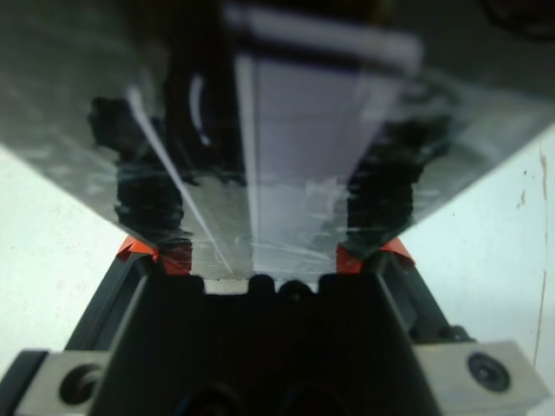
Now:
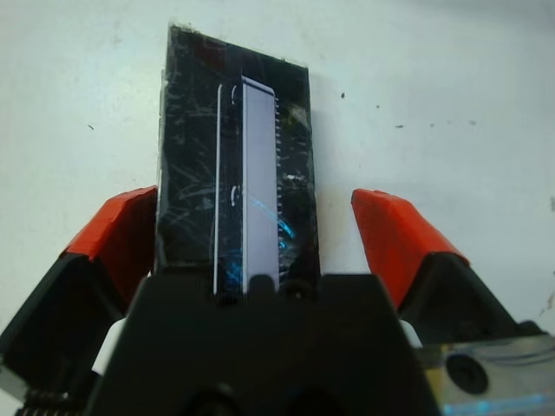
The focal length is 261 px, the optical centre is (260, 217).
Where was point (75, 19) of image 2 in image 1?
out of view
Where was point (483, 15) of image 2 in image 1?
out of view
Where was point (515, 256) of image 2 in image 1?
[502, 164]
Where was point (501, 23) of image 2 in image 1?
out of view
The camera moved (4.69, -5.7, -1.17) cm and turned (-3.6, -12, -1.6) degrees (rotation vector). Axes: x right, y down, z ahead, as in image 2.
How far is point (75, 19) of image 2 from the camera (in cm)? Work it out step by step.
In image 1: out of view, so can't triangulate
Depth by eye ≈ 13.6 cm
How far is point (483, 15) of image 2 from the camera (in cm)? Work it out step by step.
In image 1: out of view, so can't triangulate
Depth by eye ≈ 13.4 cm
